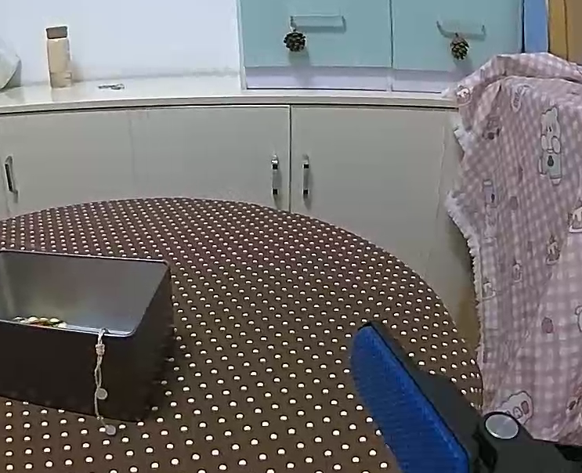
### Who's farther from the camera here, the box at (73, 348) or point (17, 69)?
Point (17, 69)

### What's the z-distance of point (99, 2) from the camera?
1.333 metres

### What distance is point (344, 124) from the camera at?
1.066 metres

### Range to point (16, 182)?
1.099 metres

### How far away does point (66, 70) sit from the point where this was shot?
1.308 metres

